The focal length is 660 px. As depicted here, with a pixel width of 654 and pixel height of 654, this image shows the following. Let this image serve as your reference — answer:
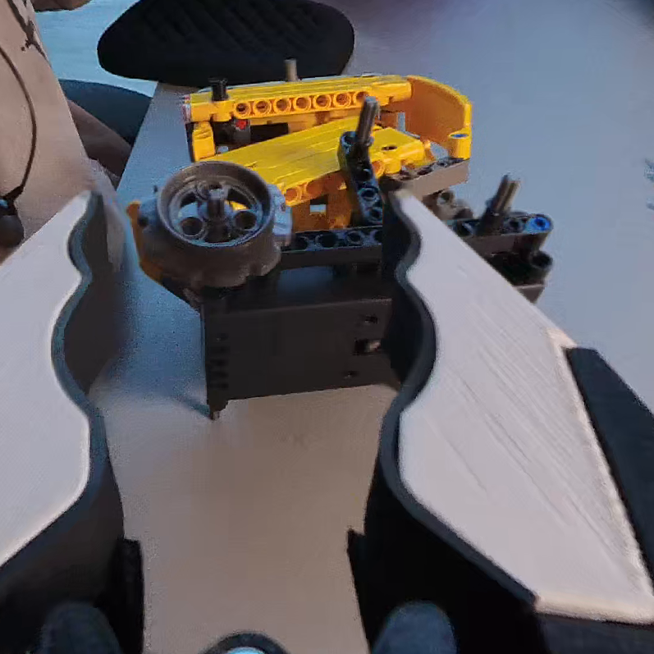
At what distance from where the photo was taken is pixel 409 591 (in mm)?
80

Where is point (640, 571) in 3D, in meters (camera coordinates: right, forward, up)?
(0.029, 0.071, -0.023)

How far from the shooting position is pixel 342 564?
24.0cm

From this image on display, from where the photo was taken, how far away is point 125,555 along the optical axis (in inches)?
9.15

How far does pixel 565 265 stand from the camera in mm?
345

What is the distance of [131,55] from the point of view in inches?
17.18

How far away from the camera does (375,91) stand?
0.856 ft

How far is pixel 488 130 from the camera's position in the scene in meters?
0.418

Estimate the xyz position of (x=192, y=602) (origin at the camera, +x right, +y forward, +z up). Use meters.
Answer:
(-0.047, 0.227, -0.090)

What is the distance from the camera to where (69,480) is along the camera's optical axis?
0.071 metres

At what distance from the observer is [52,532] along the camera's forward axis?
0.219ft

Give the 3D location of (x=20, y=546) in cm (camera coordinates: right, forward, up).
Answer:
(-3.1, 6.5, -2.2)
